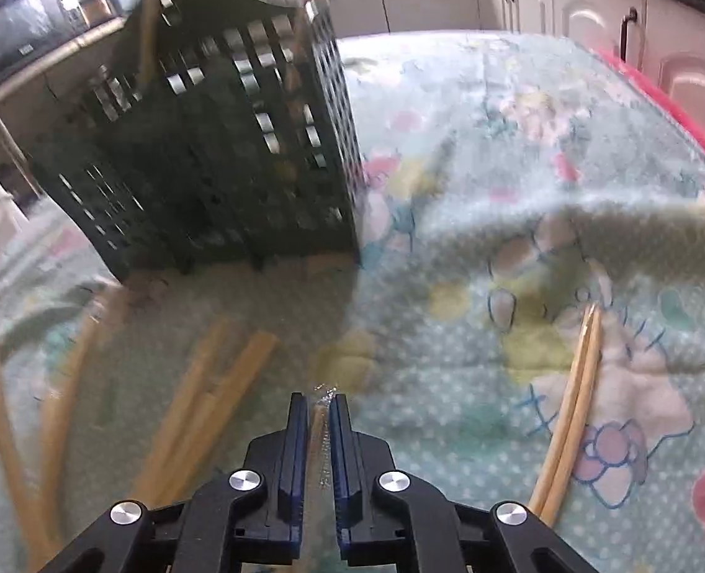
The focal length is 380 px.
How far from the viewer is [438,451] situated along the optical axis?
12.7 centimetres

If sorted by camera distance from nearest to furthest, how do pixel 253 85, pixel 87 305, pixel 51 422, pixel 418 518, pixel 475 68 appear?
pixel 418 518 → pixel 253 85 → pixel 51 422 → pixel 87 305 → pixel 475 68

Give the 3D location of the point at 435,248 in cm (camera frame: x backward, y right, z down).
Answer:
(-18.5, 4.1, -1.9)

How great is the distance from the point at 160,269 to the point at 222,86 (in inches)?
5.40

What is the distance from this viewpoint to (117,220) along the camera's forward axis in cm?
19.1

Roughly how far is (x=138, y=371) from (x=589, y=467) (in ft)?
0.687

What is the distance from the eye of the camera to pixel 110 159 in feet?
0.507

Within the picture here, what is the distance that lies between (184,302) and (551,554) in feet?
0.666

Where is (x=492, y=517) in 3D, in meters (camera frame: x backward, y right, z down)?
(-0.063, 0.030, 0.046)

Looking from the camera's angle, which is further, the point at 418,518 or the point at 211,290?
the point at 211,290

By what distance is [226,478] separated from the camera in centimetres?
7.1

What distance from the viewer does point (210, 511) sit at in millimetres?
61

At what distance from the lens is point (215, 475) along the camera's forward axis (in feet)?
0.436

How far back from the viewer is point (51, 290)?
0.797ft

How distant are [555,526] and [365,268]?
143 millimetres

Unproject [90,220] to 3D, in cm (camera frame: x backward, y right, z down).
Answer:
(-19.1, -15.8, -4.3)

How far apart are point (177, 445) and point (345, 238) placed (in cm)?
12.7

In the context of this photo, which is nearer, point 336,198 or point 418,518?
point 418,518

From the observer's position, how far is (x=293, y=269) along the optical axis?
20.0 centimetres

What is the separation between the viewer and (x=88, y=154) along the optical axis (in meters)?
0.153

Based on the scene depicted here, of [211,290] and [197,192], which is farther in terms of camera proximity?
[211,290]

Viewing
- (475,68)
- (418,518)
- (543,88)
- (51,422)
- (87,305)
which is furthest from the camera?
(475,68)

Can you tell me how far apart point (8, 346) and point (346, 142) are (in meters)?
0.290
